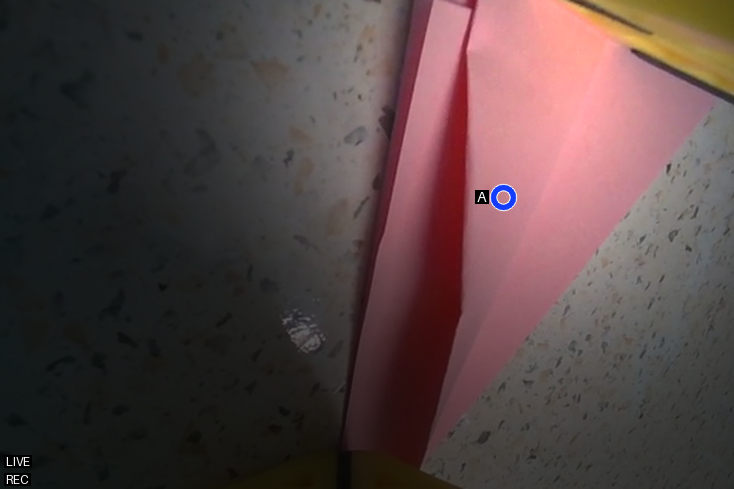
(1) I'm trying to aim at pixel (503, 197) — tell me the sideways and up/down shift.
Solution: 0.027 m to the right / 0.043 m up
